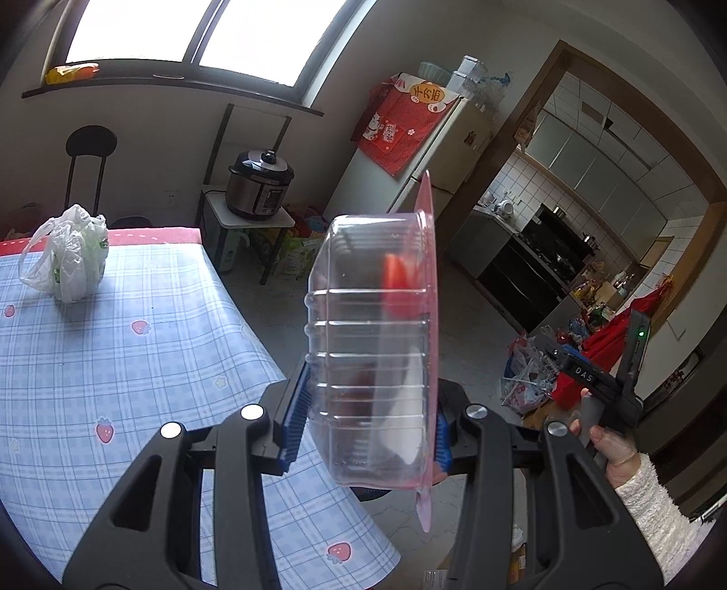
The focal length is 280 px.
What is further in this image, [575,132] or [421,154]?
[575,132]

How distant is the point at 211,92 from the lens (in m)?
0.838

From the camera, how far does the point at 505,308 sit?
292.4 cm

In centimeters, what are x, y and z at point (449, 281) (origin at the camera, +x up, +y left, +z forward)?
(10.8, -88.7, 282.2)

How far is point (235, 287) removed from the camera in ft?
4.540

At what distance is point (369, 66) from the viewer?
1188mm

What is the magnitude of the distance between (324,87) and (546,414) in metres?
2.407

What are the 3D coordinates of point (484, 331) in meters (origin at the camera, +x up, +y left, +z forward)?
(-0.375, -1.118, 2.428)

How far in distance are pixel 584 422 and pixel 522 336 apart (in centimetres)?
244.9

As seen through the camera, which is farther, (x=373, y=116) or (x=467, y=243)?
(x=467, y=243)

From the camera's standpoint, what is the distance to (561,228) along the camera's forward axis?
8.782 feet

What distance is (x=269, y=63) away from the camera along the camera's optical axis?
102.7 cm

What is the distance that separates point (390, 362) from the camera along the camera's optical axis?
90 millimetres

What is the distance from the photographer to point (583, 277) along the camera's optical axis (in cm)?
256.0

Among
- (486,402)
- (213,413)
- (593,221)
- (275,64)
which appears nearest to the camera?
(213,413)

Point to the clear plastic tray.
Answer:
(370,345)

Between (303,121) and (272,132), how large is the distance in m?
0.188

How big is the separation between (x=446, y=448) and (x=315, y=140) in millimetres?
1667
